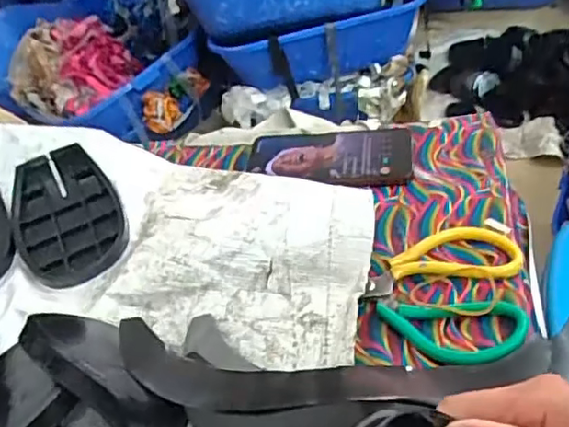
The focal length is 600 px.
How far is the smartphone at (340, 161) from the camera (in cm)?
58.5
